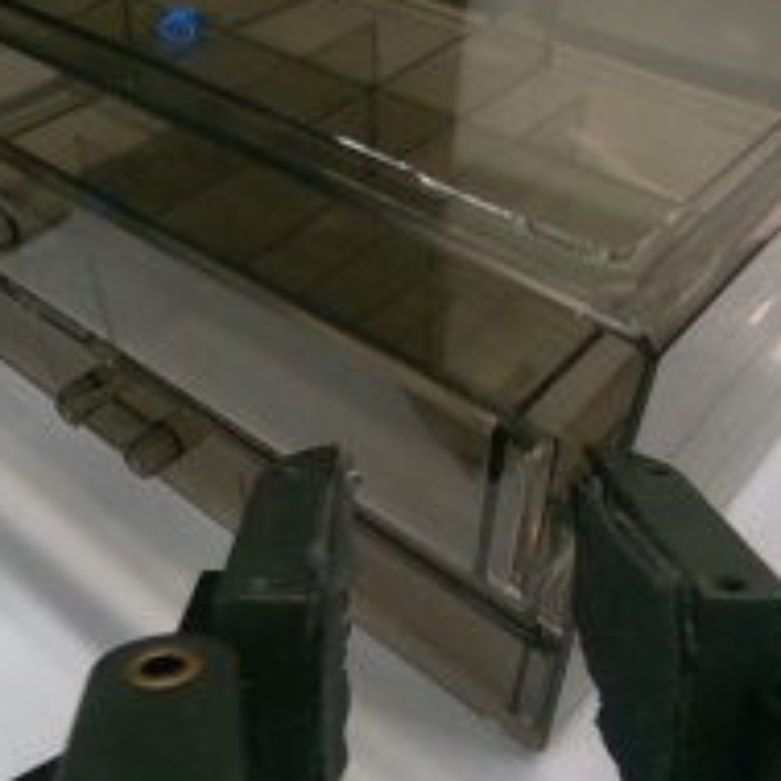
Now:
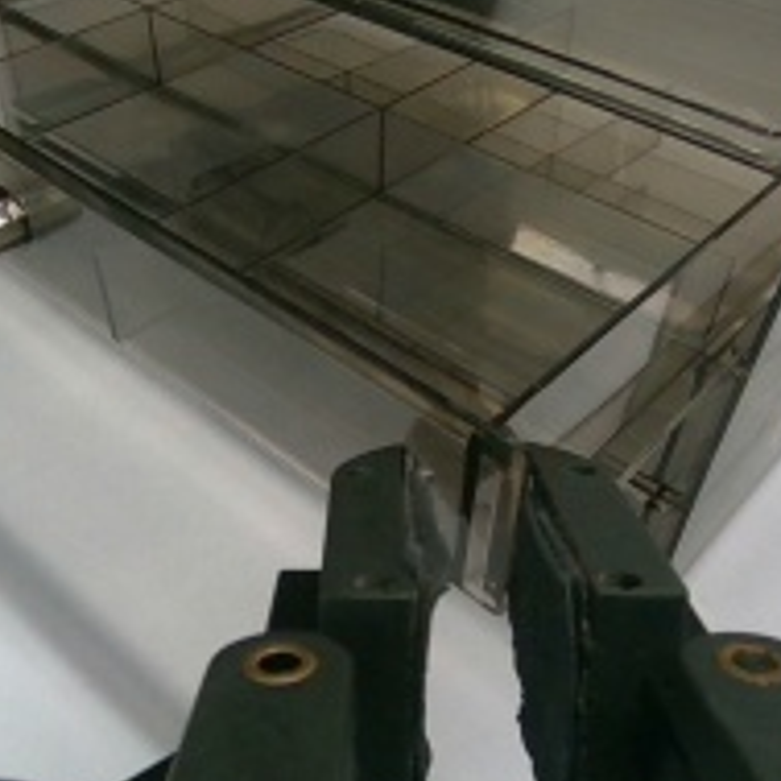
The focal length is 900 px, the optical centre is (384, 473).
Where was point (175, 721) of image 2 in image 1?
out of view
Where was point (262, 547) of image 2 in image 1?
hidden
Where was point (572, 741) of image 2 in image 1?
on the gripper
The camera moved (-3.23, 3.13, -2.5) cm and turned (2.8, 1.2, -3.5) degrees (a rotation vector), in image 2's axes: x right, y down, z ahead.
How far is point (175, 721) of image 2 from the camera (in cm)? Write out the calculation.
In image 1: out of view, so can't triangulate
Estimated depth: about 17.8 cm
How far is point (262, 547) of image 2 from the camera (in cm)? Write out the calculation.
In image 1: hidden, so can't triangulate
Estimated depth: about 20.9 cm
